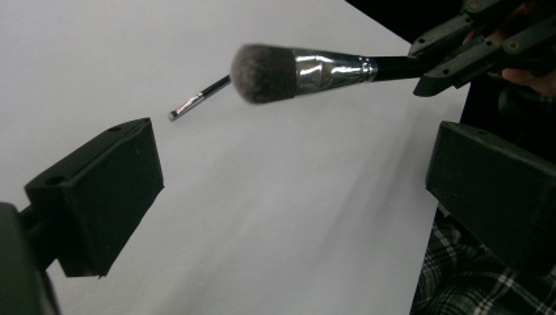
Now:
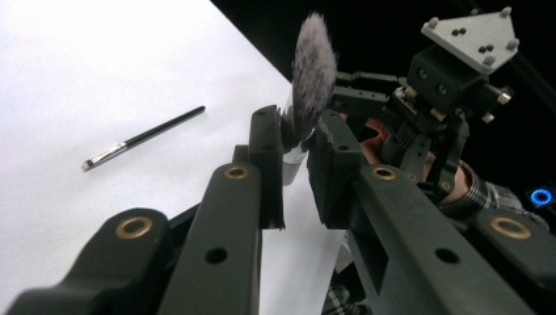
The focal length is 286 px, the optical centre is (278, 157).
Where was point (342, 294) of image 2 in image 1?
[452, 234]
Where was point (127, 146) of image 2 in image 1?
[204, 95]
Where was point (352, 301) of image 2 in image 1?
[465, 241]
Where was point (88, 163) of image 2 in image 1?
[173, 114]
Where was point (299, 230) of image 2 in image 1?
[392, 164]
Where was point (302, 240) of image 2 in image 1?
[396, 174]
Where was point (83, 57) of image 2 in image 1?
[155, 21]
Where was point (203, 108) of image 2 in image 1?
hidden
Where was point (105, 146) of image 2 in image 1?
[185, 97]
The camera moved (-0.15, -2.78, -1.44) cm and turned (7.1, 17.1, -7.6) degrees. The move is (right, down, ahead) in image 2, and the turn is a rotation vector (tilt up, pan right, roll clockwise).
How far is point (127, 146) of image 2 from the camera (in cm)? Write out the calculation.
Match in image 1: (204, 95)
Lens distortion: small
Without the rotation = (204, 95) rotated by (-7.1, -17.1, 7.6) degrees = (113, 110)
Disparity in y = 110 − 146 = -36 px
Pixels from centre = 110 − 157 = -47 px
Depth = (focal length × move down − pixels from centre × move ahead) ÷ disparity = (286 × (-2.78) − (-47) × (-1.44)) ÷ (-36) = (-795.08 − 67.68) ÷ (-36) = -862.76 ÷ (-36) = 24.0 cm
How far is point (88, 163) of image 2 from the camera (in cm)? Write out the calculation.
Match in image 1: (173, 114)
Lens distortion: small
Without the rotation = (173, 114) rotated by (-7.1, -17.1, 7.6) degrees = (69, 124)
Disparity in y = 124 − 163 = -39 px
Pixels from centre = 124 − 157 = -33 px
Depth = (focal length × move down − pixels from centre × move ahead) ÷ disparity = (286 × (-2.78) − (-33) × (-1.44)) ÷ (-39) = (-795.08 − 47.52) ÷ (-39) = -842.6 ÷ (-39) = 21.6 cm
